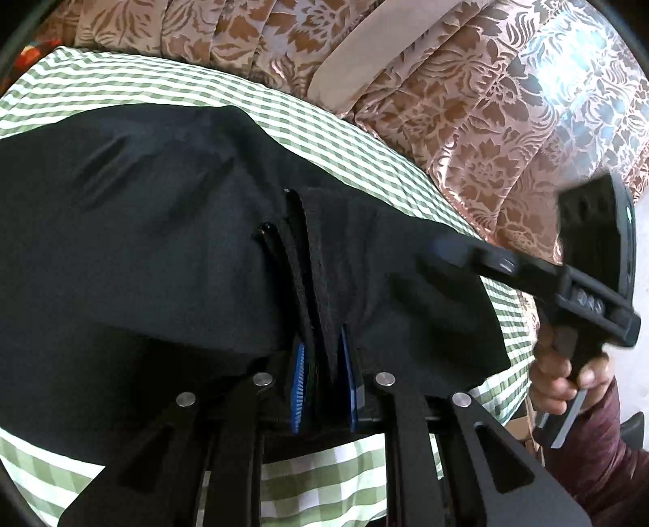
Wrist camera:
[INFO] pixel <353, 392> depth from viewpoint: 7.7 centimetres.
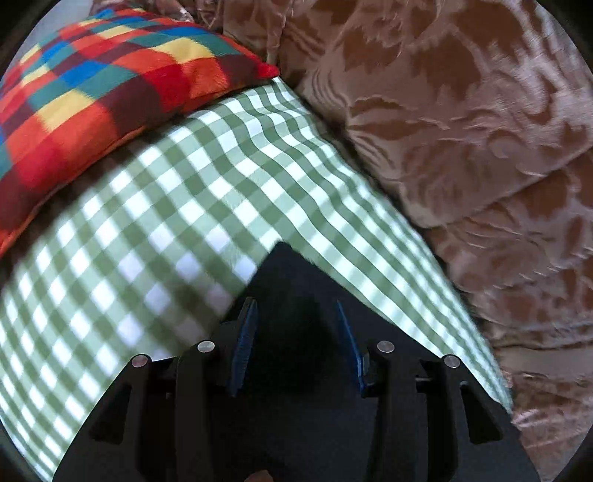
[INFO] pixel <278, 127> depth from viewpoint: 19.5 centimetres.
